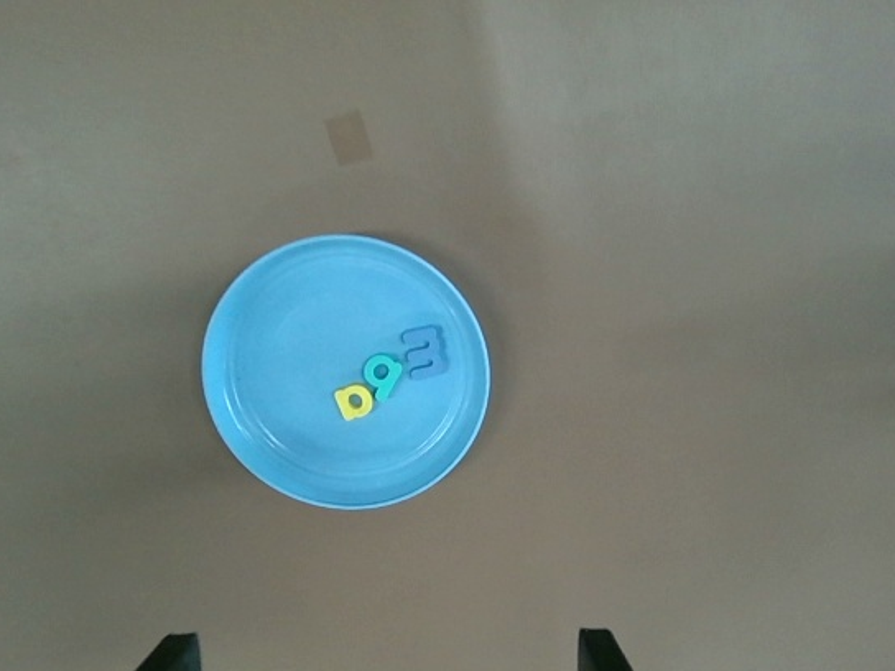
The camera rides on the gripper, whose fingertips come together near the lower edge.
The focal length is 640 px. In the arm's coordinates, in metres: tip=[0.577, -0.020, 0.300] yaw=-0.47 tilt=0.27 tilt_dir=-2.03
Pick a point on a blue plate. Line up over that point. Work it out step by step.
Blue plate: pixel (341, 431)
Going straight down, the gripper lands at: (415, 339)
Gap right in the image ≈ -0.056 m
Gap up in the image ≈ -0.070 m
Image right, in the arm's axes = (cos(yaw), sin(yaw)) = (cos(-0.47), sin(-0.47)) = (0.892, -0.453)
Image up, in the arm's axes = (-sin(yaw), cos(yaw)) = (0.453, 0.892)
Move = gap right * image right + gap up * image up = -0.056 * (0.892, -0.453) + (-0.070) * (0.453, 0.892) = (-0.082, -0.037) m
Goal = tip + move = (0.577, -0.020) + (-0.082, -0.037) = (0.495, -0.057) m
Length of the move = sqrt((-0.082)^2 + (-0.037)^2) = 0.090 m
Lined up before moving (within 0.02 m)? 0.090 >= 0.02, so no
